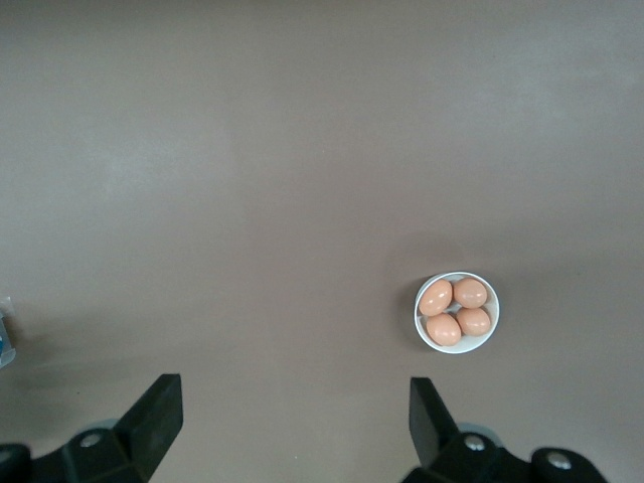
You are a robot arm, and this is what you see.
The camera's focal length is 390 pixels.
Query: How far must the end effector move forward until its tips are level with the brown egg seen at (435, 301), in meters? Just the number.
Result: 0.371
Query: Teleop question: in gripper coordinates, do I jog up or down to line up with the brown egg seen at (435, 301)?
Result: down
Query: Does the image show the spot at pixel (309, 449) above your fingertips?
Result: no
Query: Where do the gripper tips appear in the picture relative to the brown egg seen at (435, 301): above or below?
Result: below
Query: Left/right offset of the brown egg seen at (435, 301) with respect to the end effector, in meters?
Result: right 0.168
